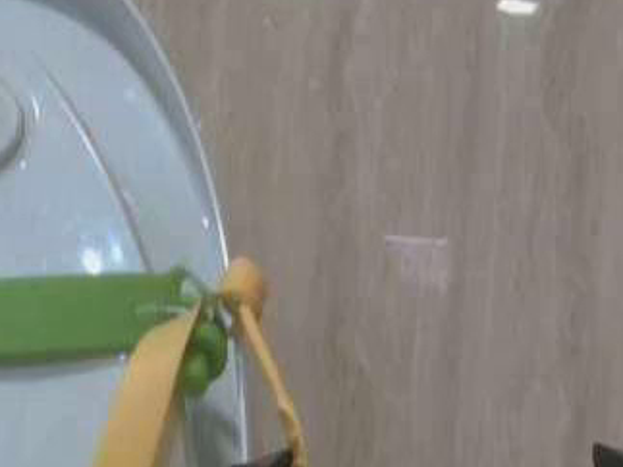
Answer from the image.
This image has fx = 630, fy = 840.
Question: Is the spot at [213, 307] more than 5 inches from where the picture was taken?
Answer: Yes

Question: The spot at [311, 33] or the spot at [18, 267]: which one is nearer the camera?
Answer: The spot at [18, 267]

Question: I want to know how far the spot at [465, 444] is from the camera.
Answer: Roughly 20.1 inches

Question: Going by depth from the camera, is the spot at [348, 410] the nearer one relative to the spot at [124, 95]?
Answer: No

Question: what depth is the spot at [494, 99] at
Answer: Roughly 21.4 inches

Question: How far is the spot at [18, 267] located from the spot at [213, 307]?
Answer: Roughly 3.3 inches

